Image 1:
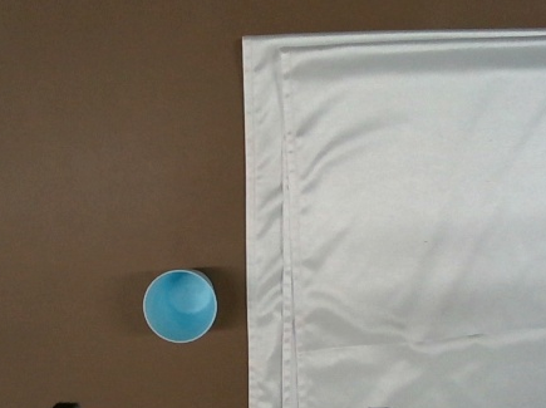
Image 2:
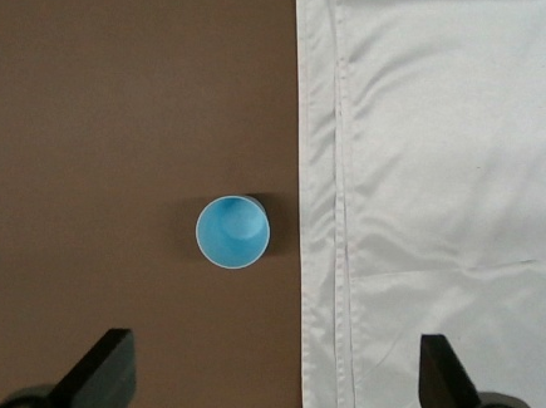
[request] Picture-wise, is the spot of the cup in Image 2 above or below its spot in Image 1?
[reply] above
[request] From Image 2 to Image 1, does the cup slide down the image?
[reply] yes
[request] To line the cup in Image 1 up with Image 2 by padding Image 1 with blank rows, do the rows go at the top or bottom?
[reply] bottom
